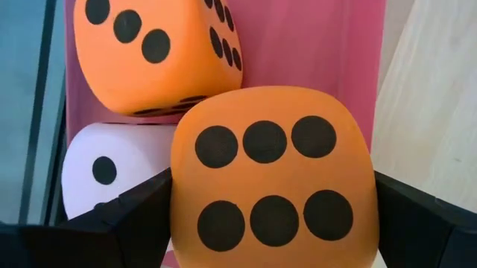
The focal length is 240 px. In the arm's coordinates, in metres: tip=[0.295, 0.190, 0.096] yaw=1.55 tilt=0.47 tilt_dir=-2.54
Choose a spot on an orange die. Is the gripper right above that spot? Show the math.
Orange die: pixel (272, 189)
Where the gripper would land: (262, 178)
Offset right in the image ≈ 0.008 m
Offset up in the image ≈ -0.002 m
Image right, in the arm's axes = (cos(yaw), sin(yaw)) = (cos(1.55), sin(1.55)) = (0.021, 1.000)
Image up, in the arm's axes = (-sin(yaw), cos(yaw)) = (-1.000, 0.021)
Move = offset right * image right + offset up * image up = 0.008 * (0.021, 1.000) + (-0.002) * (-1.000, 0.021) = (0.002, 0.008) m
New position = tip + move = (0.295, 0.190) + (0.002, 0.008) = (0.297, 0.198) m
Length of the move = sqrt(0.002^2 + 0.008^2) = 0.008 m
Lined up (within 0.02 m)? 0.008 < 0.02, so yes
